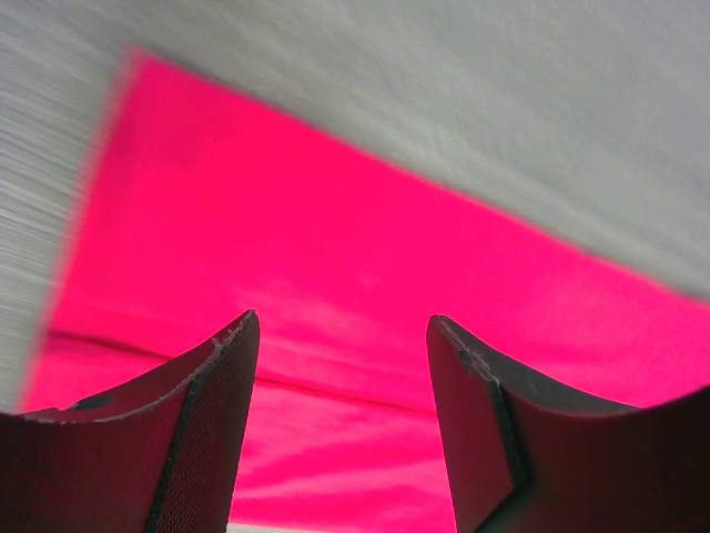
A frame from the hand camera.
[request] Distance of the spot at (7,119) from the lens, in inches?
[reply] 7.1 in
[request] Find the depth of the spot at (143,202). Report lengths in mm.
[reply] 202 mm
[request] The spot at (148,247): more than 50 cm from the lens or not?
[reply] Nope
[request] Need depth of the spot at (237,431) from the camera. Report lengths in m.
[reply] 0.119 m
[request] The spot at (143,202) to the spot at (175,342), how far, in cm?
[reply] 7.4 cm
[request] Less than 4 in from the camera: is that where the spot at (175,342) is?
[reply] Nope
